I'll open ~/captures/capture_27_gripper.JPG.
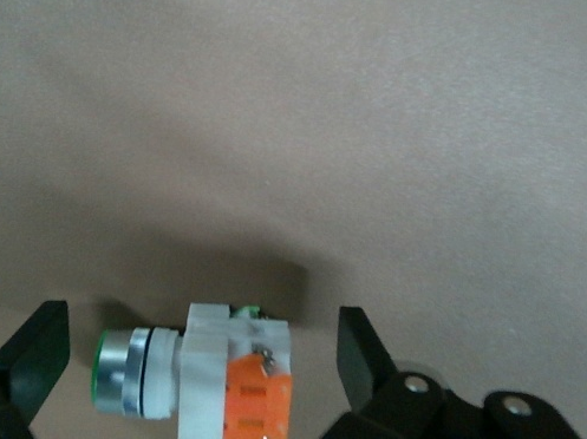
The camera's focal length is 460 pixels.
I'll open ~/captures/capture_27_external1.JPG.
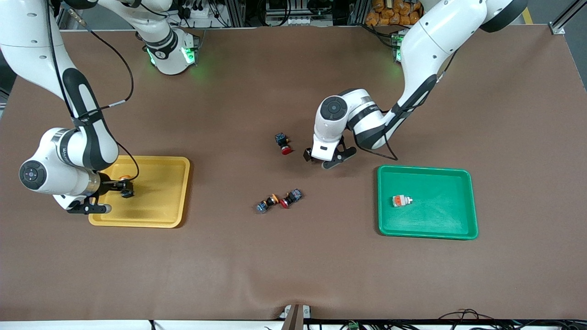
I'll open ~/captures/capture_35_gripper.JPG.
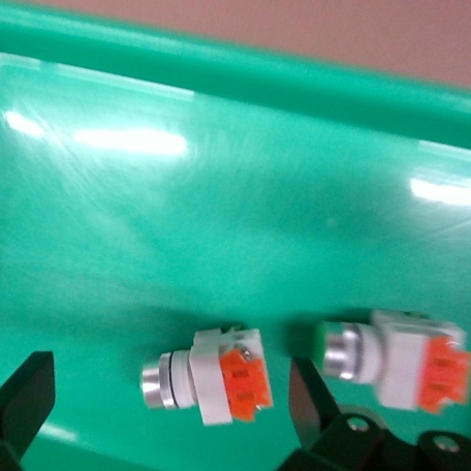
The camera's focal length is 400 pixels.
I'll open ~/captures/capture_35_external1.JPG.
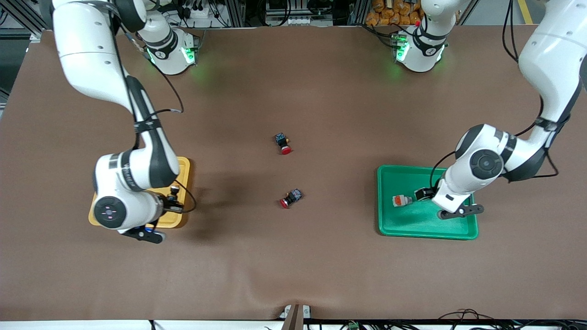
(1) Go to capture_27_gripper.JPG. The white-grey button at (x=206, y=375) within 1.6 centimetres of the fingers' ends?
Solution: Nope
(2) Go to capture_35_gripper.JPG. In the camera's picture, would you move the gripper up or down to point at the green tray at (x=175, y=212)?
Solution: Pointing the TCP at the green tray at (x=175, y=212) means moving it in the image up.
